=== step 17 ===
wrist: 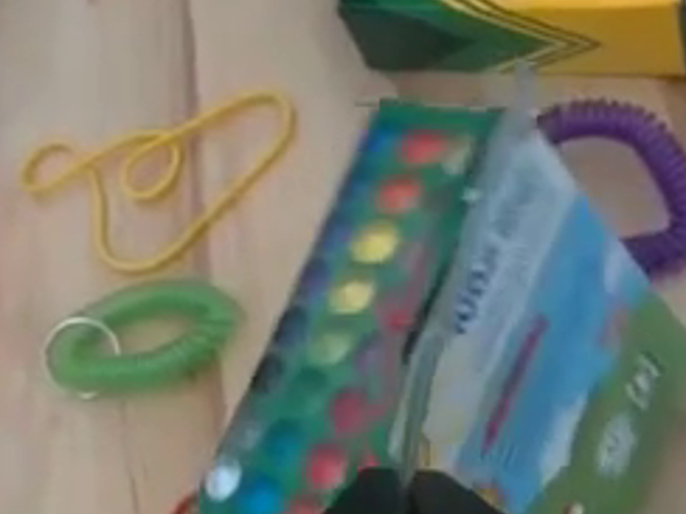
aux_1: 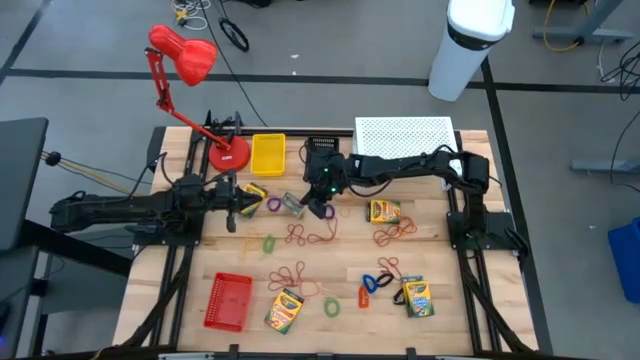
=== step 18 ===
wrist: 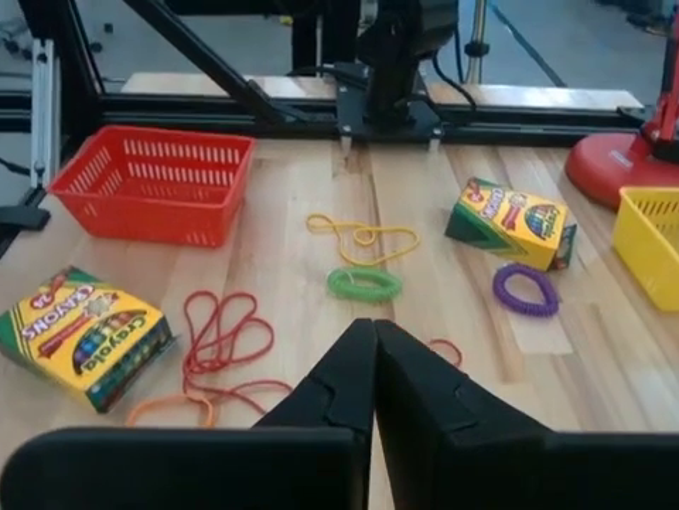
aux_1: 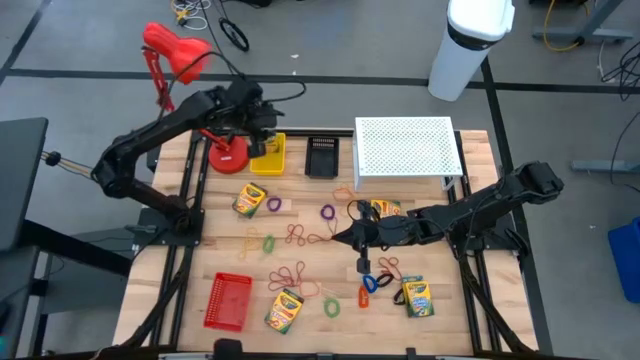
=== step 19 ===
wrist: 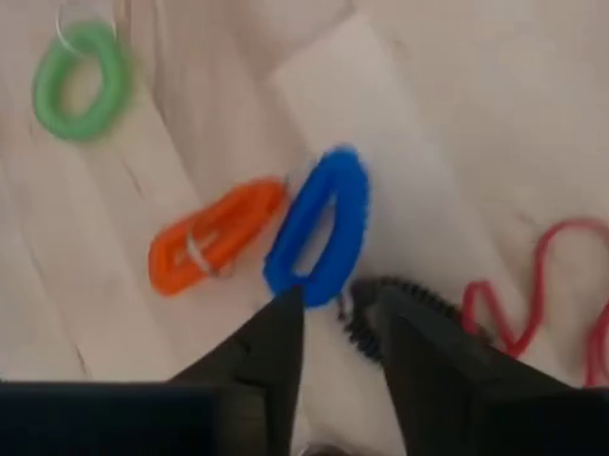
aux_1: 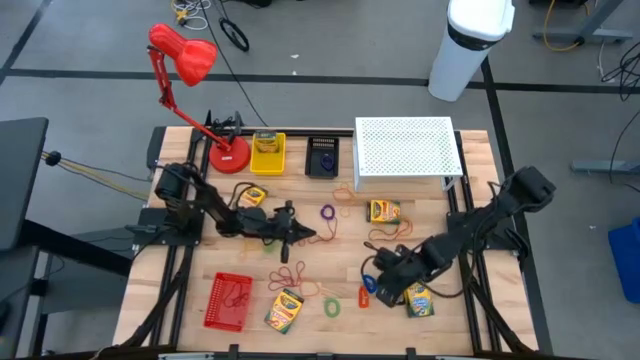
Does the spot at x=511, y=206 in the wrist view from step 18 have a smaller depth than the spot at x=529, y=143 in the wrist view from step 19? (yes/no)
No.
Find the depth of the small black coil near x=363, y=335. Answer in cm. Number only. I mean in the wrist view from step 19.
14.8
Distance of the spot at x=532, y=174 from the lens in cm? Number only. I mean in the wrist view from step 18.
53.3
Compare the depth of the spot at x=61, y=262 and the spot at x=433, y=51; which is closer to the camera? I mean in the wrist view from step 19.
spot at x=433, y=51
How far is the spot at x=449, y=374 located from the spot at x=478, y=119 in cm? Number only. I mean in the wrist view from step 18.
57.8
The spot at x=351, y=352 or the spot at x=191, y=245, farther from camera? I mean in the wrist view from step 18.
spot at x=191, y=245
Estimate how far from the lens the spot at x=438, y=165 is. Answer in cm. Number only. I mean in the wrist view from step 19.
14.4
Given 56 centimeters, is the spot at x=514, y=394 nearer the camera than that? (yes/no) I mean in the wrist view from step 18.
Yes.
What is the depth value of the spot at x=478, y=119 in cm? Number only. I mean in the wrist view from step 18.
59.5
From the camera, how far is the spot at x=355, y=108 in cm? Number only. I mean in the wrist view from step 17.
28.7
